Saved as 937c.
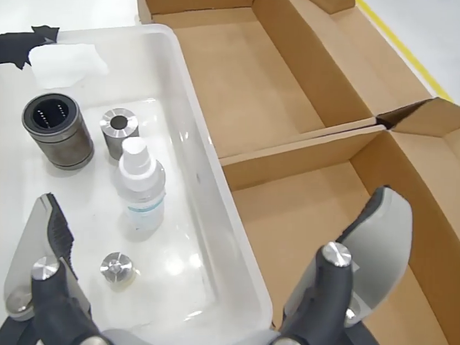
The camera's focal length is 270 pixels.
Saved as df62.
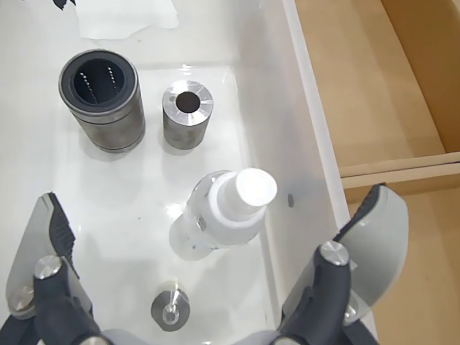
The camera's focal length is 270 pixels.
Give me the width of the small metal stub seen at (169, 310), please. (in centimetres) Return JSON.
{"estimate_cm": 2.4}
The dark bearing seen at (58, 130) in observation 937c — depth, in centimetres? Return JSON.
{"estimate_cm": 24.2}
